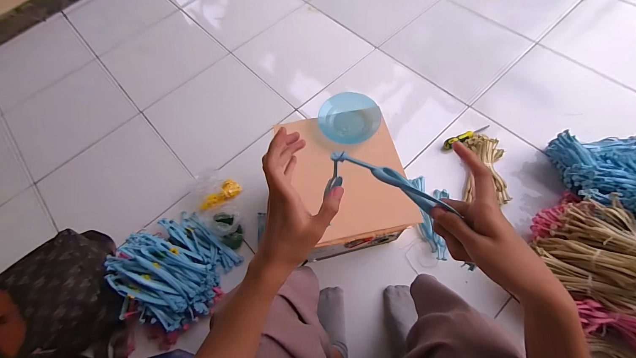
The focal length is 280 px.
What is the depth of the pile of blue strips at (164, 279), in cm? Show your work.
Edges: (140, 320), (220, 240)
Actual size parallel to the image plane ~ 28.1 cm
Size in pixels = sqrt((220 - 140)**2 + (320 - 240)**2) = 113 px
Depth = focal length * actual size / size in pixels = 280 * 28.1 / 113 = 69.6 cm
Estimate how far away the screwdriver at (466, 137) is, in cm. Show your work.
Edges: (443, 149), (488, 124)
Actual size parallel to the image plane ~ 15.4 cm
Size in pixels = sqrt((488 - 443)**2 + (149 - 124)**2) = 51 px
Depth = focal length * actual size / size in pixels = 280 * 15.4 / 51 = 84.5 cm
